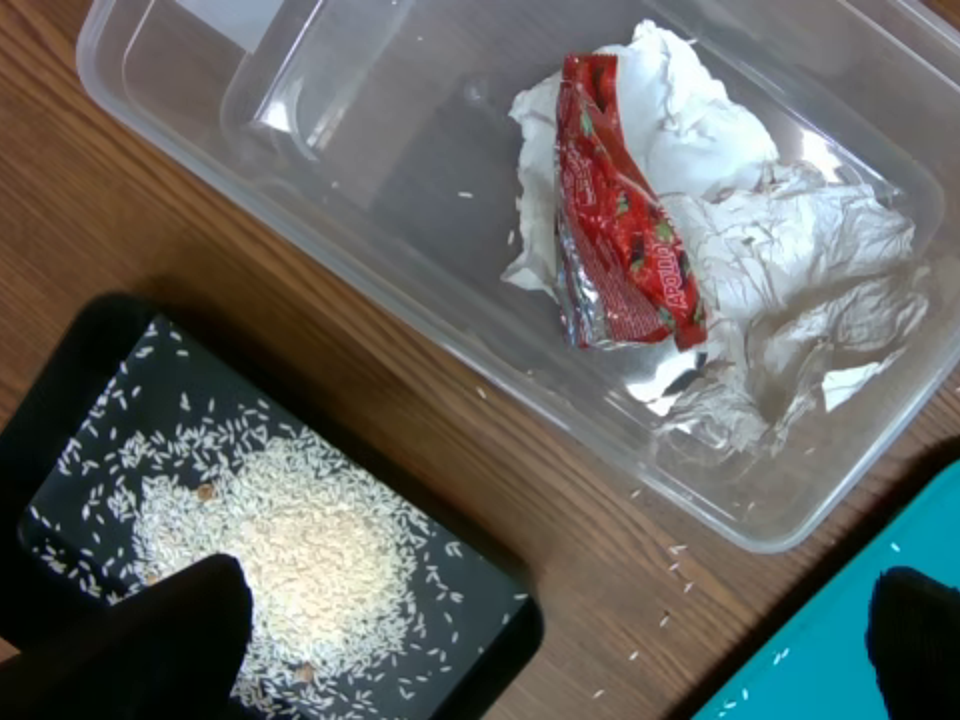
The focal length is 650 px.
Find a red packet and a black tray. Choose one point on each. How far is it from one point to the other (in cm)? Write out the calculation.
Red packet: at (621, 241), depth ≈ 28.0 cm
Black tray: at (41, 481), depth ≈ 34.8 cm
Difference in the image plane ≈ 32.8 cm
Depth difference = 34.8 - 28.0 = 6.8 cm
Total distance = sqrt(difference in the image plane^2 + depth difference^2) = sqrt(32.8^2 + 6.8^2) = 33.5 cm
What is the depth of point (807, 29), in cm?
29.1
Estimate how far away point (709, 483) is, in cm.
31.9
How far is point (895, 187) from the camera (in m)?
0.305
